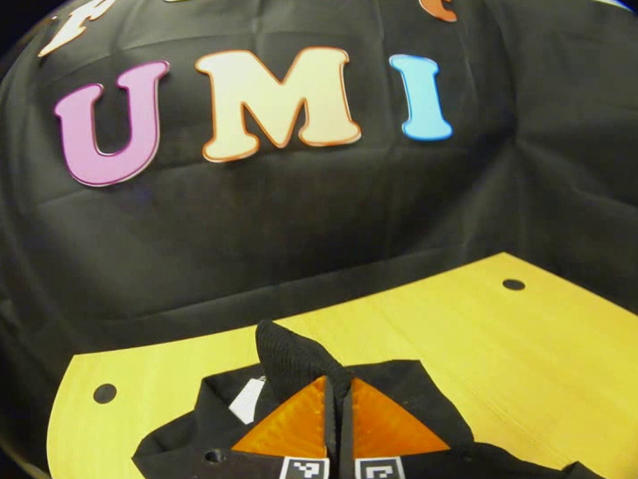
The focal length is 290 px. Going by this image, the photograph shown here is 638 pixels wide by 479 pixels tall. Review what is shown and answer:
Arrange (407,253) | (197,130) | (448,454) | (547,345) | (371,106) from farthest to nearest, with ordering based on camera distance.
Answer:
(407,253) > (371,106) > (197,130) > (547,345) > (448,454)

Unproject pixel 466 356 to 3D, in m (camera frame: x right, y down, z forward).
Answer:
(0.208, 0.187, 0.328)

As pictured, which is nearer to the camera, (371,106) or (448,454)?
(448,454)

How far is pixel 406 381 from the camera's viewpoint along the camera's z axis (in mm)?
307

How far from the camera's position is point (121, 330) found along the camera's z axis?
1.806 ft

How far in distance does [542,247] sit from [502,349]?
541 mm

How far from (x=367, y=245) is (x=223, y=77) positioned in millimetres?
572

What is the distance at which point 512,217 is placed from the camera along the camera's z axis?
68.6cm

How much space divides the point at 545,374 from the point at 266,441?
0.396m

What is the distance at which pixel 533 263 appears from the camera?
2.210 ft

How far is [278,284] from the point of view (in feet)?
2.153

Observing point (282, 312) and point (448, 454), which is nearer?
point (448, 454)

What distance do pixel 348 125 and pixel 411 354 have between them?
1.787 feet

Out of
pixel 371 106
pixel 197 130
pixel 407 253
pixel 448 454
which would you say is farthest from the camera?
pixel 407 253

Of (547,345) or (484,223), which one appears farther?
(484,223)

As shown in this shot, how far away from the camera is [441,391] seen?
0.277 meters

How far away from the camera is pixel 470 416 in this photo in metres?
0.228

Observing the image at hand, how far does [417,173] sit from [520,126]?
39.8 cm

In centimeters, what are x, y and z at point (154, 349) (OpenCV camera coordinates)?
(-29.5, 21.0, 40.0)

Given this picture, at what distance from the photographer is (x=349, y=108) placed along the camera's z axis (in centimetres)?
58.6

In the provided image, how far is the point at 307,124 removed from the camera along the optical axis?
1.884 ft

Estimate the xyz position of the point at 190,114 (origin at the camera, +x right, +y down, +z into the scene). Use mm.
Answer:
(-274, -301, 498)

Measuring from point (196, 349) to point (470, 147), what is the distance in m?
0.807
